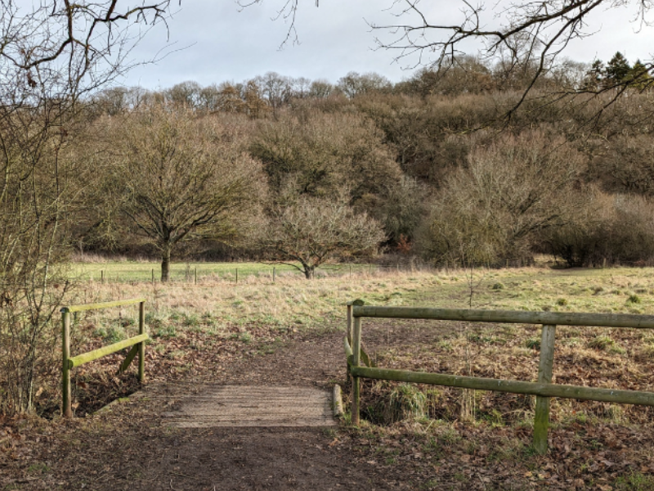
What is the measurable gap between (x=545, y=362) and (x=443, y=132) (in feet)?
11.2

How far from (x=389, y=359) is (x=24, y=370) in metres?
5.50

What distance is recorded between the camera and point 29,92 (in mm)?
5635

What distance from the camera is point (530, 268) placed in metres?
34.1

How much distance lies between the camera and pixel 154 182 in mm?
24726

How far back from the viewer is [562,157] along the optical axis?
119 feet

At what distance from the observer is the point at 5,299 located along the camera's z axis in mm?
5677

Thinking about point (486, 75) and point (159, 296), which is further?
point (159, 296)

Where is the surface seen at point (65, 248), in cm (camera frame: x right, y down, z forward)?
(-341, 4, 670)

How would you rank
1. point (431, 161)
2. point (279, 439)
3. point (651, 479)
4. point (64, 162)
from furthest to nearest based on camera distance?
1. point (431, 161)
2. point (64, 162)
3. point (279, 439)
4. point (651, 479)

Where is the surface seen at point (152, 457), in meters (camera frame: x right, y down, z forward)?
(-1.64, 1.99, 4.88)

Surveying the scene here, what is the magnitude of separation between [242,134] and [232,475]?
33169mm

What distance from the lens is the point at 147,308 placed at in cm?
1335

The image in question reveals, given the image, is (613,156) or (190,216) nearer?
(190,216)

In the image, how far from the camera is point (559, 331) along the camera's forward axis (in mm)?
11930

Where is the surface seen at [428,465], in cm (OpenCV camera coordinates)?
(89, 193, 472)

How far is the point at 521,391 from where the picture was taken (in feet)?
15.8

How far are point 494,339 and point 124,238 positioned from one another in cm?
2052

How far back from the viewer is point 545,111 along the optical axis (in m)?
7.16

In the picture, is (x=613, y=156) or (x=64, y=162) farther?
(x=613, y=156)

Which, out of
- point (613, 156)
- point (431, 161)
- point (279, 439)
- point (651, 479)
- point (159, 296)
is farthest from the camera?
point (431, 161)

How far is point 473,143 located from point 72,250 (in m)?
38.8

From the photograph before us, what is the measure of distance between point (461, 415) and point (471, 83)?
160 inches
